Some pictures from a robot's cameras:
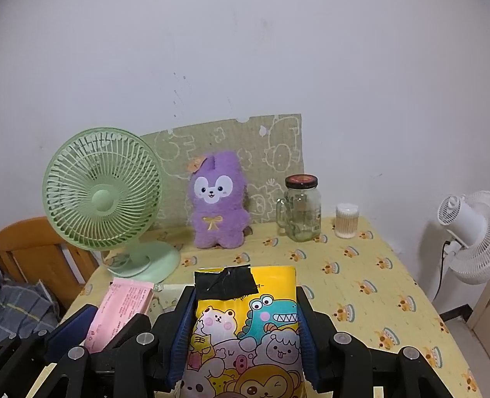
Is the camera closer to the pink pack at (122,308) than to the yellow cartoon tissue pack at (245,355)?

no

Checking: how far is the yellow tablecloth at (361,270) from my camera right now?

Its depth is about 40.4 centimeters.

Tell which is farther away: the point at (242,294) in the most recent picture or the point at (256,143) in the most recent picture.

The point at (256,143) in the most recent picture, it's more distant.

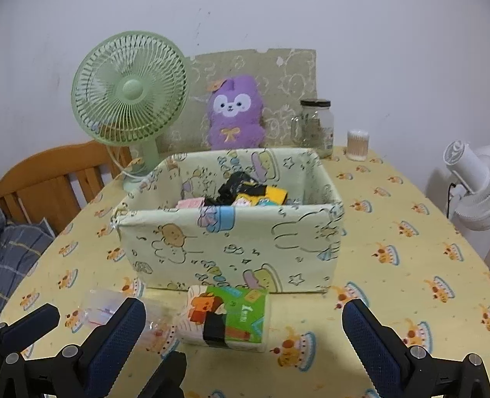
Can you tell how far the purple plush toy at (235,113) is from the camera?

52.9 centimeters, roughly.

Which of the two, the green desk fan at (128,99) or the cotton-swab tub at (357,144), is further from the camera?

The cotton-swab tub sits farther back.

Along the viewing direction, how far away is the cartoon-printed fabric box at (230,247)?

18.6 centimeters.

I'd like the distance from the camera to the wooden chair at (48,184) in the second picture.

The camera is 69.5 centimeters from the wooden chair at (48,184) in the second picture.

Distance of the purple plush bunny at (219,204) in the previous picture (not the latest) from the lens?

Looks like 51.8 centimeters.

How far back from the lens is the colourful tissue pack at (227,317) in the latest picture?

It's about 16.8 centimeters away.

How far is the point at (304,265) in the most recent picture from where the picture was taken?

Its depth is about 19.1 centimeters.

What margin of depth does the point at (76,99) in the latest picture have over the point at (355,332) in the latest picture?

Approximately 22.2 centimeters.

